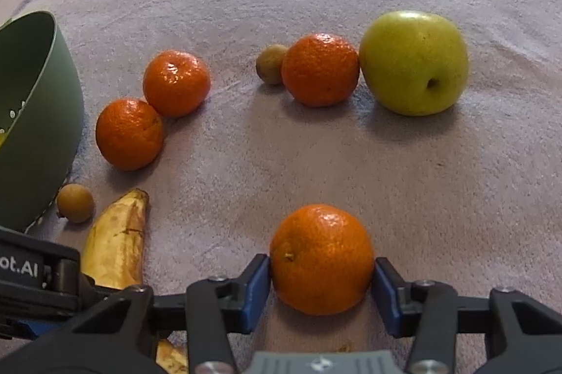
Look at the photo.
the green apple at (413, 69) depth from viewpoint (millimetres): 180
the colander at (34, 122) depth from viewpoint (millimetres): 162
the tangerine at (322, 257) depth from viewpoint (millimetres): 125
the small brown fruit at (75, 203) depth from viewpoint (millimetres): 192
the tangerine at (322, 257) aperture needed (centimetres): 3.8
